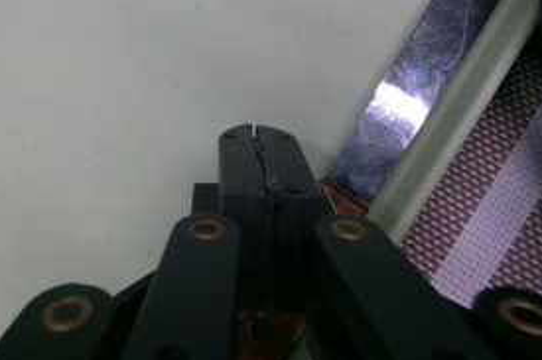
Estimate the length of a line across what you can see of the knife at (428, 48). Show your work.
Actual size ≈ 1.4 cm
Edges: (410, 37), (458, 67)
Apparent size = sqrt((458 - 410)^2 + (67 - 37)^2) = 57 px
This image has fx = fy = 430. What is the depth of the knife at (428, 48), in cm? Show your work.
Depth = focal length * actual size / apparent size = 430 * 1.4 / 57 = 10.6 cm
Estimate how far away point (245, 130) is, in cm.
10.8
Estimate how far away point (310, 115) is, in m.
0.116
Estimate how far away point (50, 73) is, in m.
0.128
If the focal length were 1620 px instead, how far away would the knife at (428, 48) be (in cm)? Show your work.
Depth = focal length * actual size / apparent size = 1620 * 1.4 / 57 = 39.8 cm
